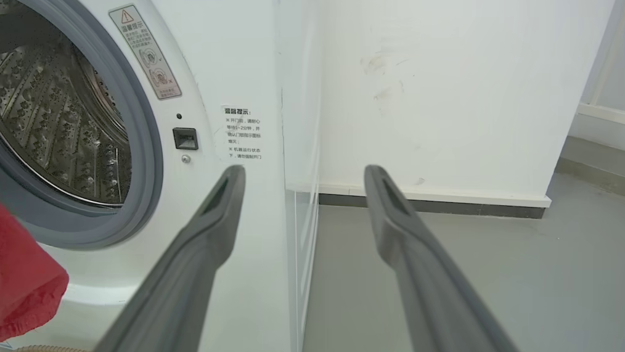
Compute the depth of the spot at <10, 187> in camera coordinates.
16.1 inches.
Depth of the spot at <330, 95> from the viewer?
33.3 inches.
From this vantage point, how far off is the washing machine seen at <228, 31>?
8.6 inches.
